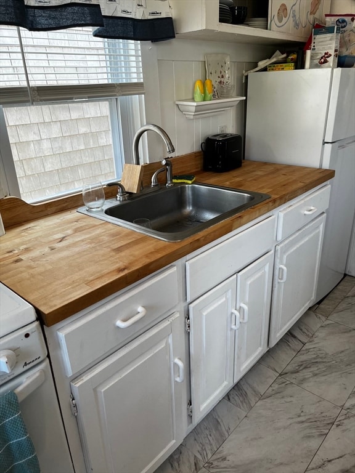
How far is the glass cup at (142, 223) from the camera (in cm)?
159.2
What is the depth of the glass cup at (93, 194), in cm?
148.4
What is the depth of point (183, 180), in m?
1.83
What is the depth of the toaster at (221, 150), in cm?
204.7
